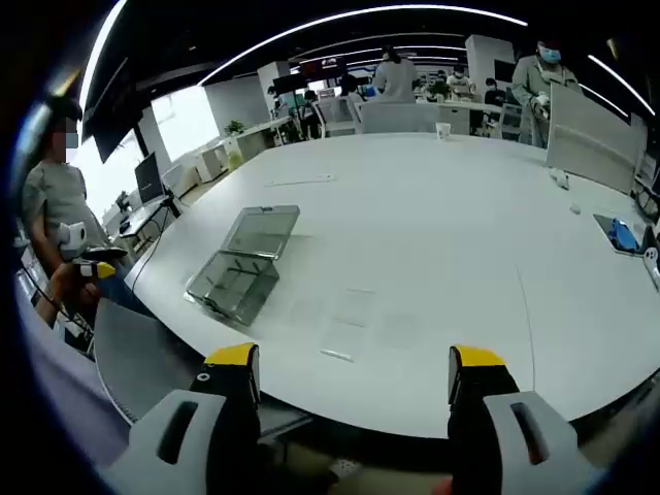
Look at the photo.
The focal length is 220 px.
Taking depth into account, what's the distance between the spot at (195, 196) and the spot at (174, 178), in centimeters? ~206.8 cm
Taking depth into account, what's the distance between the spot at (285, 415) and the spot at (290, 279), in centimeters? ~22.8 cm
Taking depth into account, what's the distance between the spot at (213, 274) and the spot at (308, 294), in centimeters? ~22.7 cm
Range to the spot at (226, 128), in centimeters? ~349.2 cm
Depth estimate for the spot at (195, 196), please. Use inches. ~139.1 in
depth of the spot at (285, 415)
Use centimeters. ~19.6 cm
